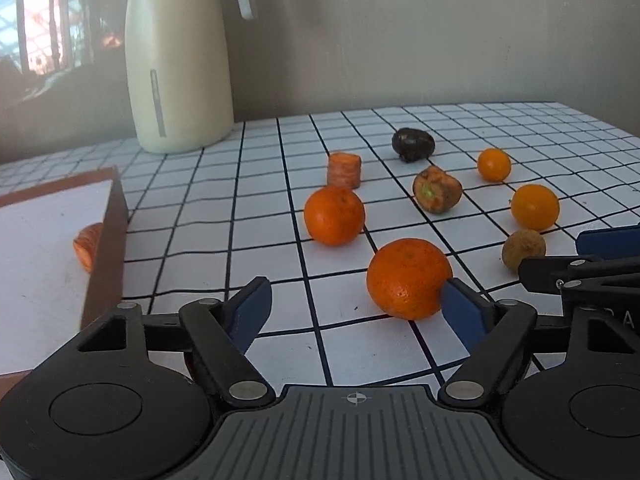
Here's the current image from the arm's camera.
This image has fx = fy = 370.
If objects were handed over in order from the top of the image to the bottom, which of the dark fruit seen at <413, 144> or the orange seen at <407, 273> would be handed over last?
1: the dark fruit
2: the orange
2
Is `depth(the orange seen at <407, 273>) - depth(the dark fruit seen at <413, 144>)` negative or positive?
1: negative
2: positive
1
